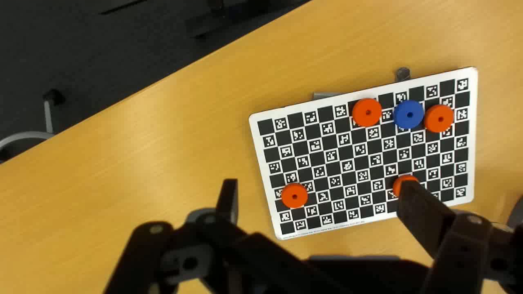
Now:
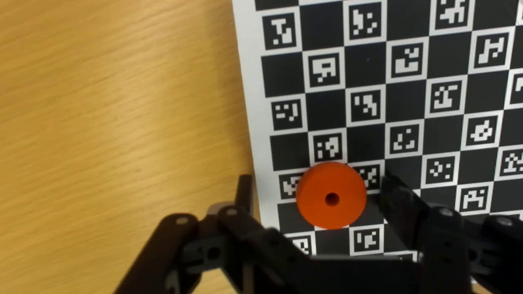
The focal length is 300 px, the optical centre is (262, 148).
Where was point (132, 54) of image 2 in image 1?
[216, 148]
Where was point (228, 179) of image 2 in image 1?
[256, 191]
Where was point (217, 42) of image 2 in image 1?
[248, 141]
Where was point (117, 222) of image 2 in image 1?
hidden
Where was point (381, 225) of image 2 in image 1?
[319, 203]
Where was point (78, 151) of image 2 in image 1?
[196, 186]
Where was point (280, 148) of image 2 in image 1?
[276, 179]
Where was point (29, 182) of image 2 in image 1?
[176, 201]
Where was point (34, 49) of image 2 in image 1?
[179, 150]
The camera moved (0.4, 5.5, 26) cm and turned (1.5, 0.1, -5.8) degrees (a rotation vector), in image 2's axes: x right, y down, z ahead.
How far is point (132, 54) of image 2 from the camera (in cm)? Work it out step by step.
Match in image 1: (216, 148)
Lens distortion: small
Corrected for the turn = (216, 148) rotated by (-1.5, -0.1, 5.8) degrees = (215, 151)
Disparity in y = 151 - 54 = 97 px
Pixels from centre = 151 - 148 = 3 px
Depth = (focal length * move down - pixels from centre * move ahead) / disparity = (300 * 5.5 - 3 * 26) / 97 = (1650 - 78) / 97 = 1572 / 97 = 16.2 cm
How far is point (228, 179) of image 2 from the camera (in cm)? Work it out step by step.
Match in image 1: (256, 191)
Lens distortion: small
Corrected for the turn = (256, 191) rotated by (-1.5, -0.1, 5.8) degrees = (251, 198)
Disparity in x = 251 - 228 = 23 px
Pixels from centre = 251 - 262 = -11 px
Depth = (focal length * move right - pixels from centre * move ahead) / disparity = (300 * 0.4 - (-11) * 26) / 23 = (120 - (-286)) / 23 = 406 / 23 = 17.7 cm
